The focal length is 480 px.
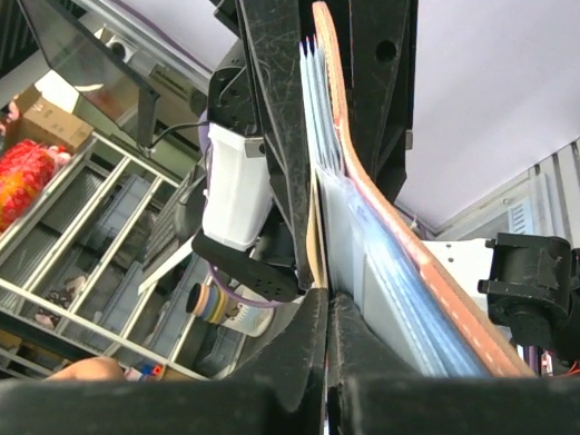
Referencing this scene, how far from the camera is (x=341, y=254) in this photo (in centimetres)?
11.7

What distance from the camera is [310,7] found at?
0.572 feet

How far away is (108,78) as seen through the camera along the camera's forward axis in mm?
638

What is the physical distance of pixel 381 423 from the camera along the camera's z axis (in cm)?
3.2

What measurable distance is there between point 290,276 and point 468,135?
1.220 feet

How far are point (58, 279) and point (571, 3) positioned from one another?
12.835ft

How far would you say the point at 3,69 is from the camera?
4.286m

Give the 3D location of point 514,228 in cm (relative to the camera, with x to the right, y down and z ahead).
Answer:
(31.7, 1.5, 64.9)

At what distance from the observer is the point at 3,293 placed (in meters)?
3.538

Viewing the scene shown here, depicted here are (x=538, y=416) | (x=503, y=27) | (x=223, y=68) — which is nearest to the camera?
(x=538, y=416)

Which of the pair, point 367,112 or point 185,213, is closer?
point 367,112

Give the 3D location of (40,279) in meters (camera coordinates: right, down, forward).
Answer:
(-1.798, 0.457, 3.647)

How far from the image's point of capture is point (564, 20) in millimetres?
543

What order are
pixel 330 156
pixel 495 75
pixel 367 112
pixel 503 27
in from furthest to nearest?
pixel 495 75 > pixel 503 27 > pixel 367 112 > pixel 330 156

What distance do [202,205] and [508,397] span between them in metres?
0.653

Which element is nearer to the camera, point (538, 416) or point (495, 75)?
point (538, 416)

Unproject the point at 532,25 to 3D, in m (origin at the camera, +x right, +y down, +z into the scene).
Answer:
(0.291, -0.231, 0.558)

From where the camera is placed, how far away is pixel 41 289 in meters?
3.667

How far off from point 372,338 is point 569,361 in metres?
0.441

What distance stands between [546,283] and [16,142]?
14.525 feet

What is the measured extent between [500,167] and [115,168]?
3.999 metres

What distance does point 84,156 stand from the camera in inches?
161.51

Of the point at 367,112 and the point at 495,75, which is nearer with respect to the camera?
the point at 367,112
